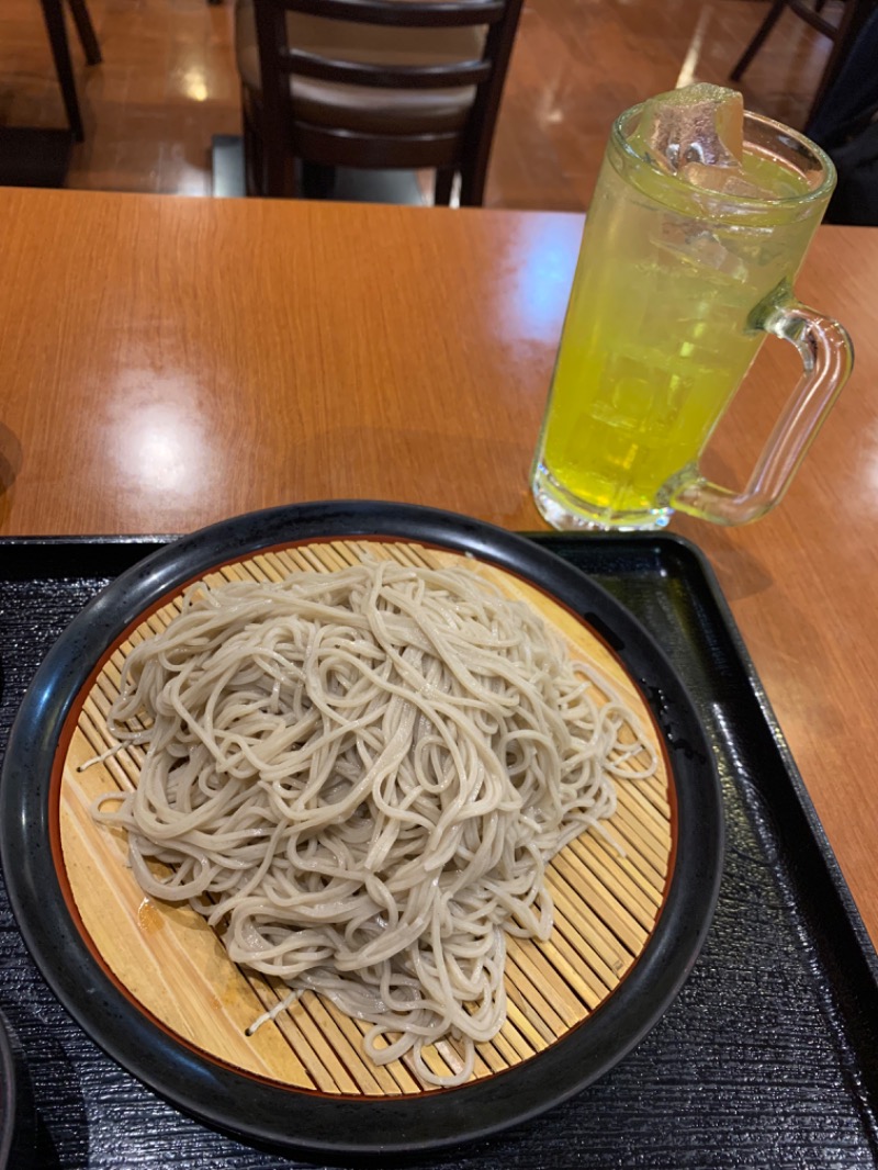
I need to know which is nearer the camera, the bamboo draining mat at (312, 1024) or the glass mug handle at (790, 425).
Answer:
The bamboo draining mat
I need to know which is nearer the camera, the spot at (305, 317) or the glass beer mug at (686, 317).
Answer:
The glass beer mug at (686, 317)
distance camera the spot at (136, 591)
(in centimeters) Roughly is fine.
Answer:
45 centimeters
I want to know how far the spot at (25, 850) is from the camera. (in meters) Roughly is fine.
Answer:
0.38 meters
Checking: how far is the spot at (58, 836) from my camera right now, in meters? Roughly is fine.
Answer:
0.39 meters
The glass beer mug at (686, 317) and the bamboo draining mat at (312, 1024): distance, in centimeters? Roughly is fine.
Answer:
29 centimeters
